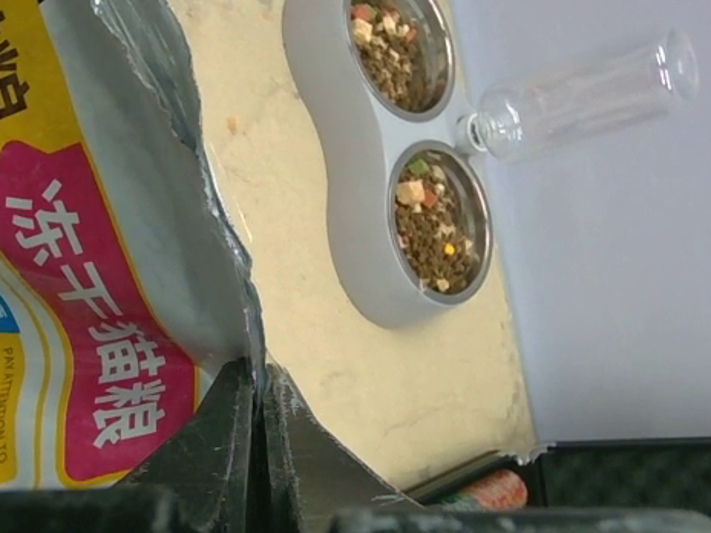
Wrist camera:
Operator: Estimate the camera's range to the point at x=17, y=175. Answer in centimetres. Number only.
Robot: 12.9
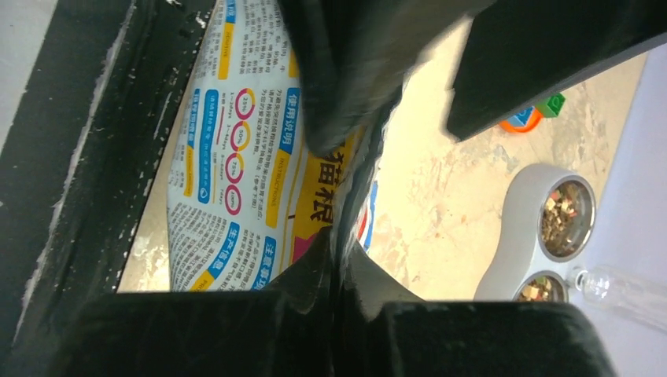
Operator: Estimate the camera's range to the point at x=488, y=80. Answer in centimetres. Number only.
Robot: 12.5
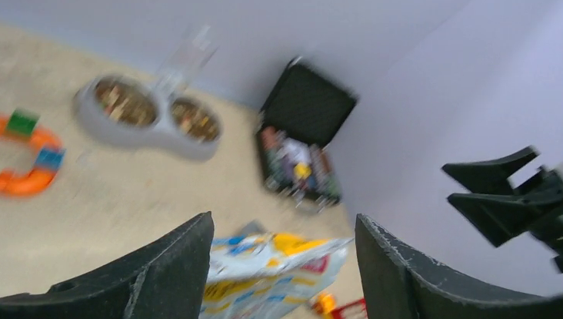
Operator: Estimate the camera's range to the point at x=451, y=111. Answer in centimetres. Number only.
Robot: 88.9
